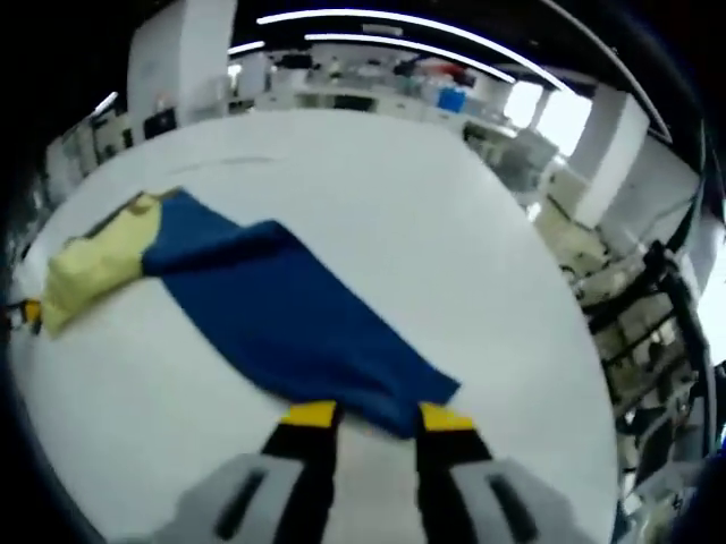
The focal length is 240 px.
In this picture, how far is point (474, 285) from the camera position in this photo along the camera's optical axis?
213 millimetres

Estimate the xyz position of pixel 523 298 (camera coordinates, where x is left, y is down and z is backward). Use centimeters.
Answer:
(-15.7, 0.4, -21.2)

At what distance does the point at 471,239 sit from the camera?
0.850 ft

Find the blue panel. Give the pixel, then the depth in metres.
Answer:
(284,317), 0.162 metres

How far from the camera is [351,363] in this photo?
0.135 metres

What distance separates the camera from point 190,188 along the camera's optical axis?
0.888 ft

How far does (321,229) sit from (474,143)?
2858mm

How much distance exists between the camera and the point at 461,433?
3.04 inches

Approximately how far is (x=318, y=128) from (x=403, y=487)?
2.266 ft

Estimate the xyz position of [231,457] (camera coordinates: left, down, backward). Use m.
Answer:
(0.084, 0.098, -0.100)

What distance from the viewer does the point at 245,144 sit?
0.397m

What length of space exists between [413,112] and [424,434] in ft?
7.656

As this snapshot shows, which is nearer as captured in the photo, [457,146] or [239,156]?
[239,156]

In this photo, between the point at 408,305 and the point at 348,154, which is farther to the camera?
the point at 348,154

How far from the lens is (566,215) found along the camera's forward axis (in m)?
2.626

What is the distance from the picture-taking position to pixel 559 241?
2.039 m

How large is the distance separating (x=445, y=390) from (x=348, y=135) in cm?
56.0

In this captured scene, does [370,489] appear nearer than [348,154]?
Yes
